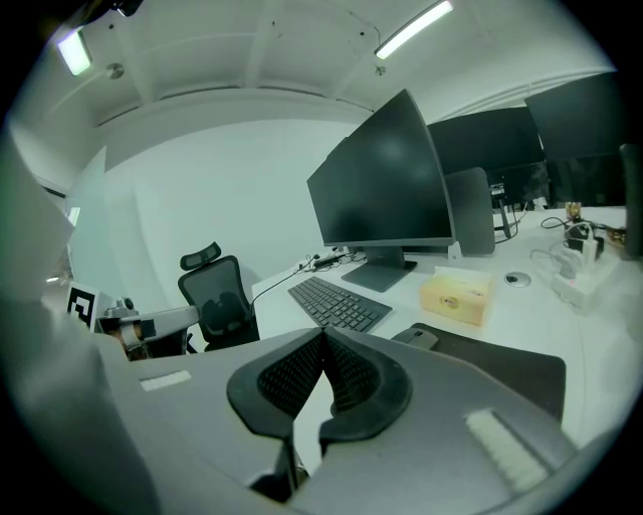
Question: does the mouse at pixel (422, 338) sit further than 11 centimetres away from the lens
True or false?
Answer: true

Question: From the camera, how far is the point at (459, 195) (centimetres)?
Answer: Depth: 31.1 centimetres.

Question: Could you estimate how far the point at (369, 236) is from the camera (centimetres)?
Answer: The point at (369, 236) sits about 42.7 centimetres away.

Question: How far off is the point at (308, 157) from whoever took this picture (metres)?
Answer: It's 1.815 metres away.

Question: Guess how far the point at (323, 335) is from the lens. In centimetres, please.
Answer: It's 9.8 centimetres away.

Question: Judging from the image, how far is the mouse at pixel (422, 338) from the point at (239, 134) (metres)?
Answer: It's about 2.353 metres.

